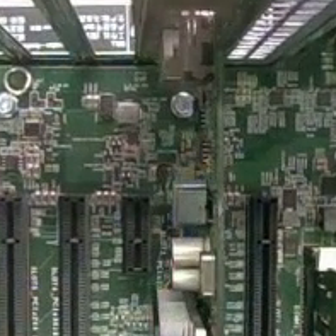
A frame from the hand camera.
How far into the scene is point (277, 275), counting from the camera?
1: 0.222 m
2: 0.122 m
3: 0.036 m
4: 0.067 m

1

how far away is point (205, 157) from the camera in this shot
1: 0.222 m
2: 0.448 m
3: 0.901 m
4: 1.812 m

1

point (306, 227) further than 0.55 m from cam
1: No
2: Yes

1

Can you tell how far point (232, 302) is from the camera?
1: 0.117 m
2: 0.222 m

2

Could you estimate how far point (33, 273) is from the camera?
1: 0.370 m
2: 0.220 m
3: 0.621 m

2

